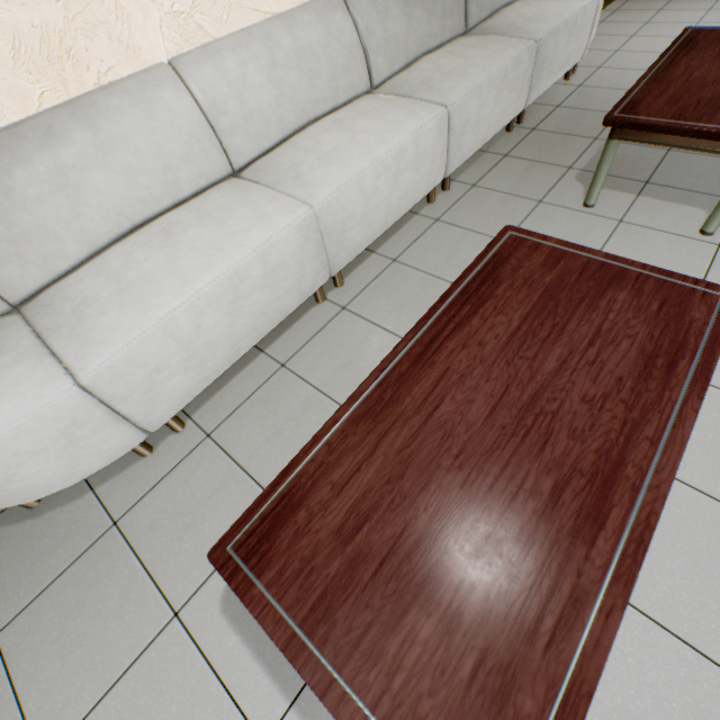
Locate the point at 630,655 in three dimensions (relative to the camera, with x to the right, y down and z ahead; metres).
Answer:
(0.81, 0.88, 1.08)

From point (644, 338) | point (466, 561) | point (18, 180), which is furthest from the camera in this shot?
point (18, 180)

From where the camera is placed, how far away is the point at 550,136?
298 centimetres

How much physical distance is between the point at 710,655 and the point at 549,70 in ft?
12.6

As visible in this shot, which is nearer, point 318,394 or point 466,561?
point 466,561

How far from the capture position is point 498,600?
770mm

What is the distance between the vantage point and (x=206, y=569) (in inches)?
54.4

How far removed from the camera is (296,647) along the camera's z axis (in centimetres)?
77

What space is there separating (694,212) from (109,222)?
3233 millimetres

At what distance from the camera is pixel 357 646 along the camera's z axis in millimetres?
757

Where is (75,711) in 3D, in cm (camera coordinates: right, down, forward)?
(-93, 115, 118)

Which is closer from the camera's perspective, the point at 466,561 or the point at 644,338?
the point at 466,561

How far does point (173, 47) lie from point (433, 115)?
140 centimetres

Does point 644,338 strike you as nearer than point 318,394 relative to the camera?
Yes

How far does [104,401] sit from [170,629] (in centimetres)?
86

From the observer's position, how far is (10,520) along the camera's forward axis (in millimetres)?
1618

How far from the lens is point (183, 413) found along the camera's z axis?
6.02 ft

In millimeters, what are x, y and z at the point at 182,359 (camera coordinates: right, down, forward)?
(-749, -2, 1522)

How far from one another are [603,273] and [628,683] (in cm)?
127

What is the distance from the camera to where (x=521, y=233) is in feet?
4.84

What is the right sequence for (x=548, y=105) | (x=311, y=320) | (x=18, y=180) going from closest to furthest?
(x=18, y=180) < (x=311, y=320) < (x=548, y=105)

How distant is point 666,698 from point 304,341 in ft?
6.13

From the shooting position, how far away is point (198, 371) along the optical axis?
5.31 feet
